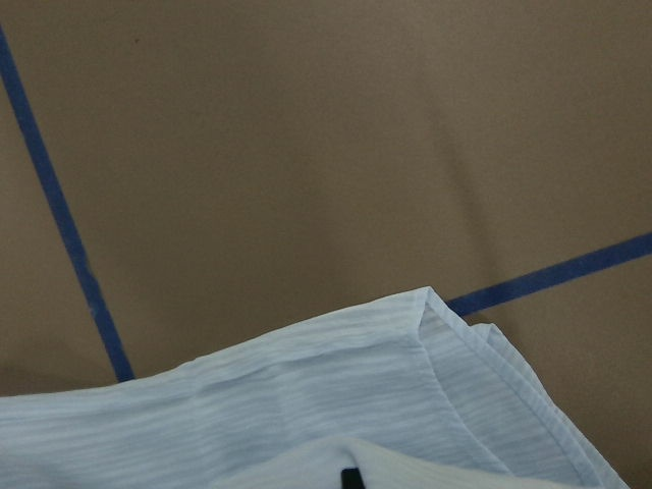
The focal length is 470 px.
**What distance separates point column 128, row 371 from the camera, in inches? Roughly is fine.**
approx. 10 in

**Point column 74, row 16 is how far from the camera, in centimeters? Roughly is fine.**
approx. 25 cm

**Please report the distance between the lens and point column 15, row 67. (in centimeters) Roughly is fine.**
approx. 25 cm

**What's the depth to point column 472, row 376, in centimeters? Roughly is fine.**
approx. 23 cm

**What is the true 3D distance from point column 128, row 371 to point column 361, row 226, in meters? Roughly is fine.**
approx. 0.14 m

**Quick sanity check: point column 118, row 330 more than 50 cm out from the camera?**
no

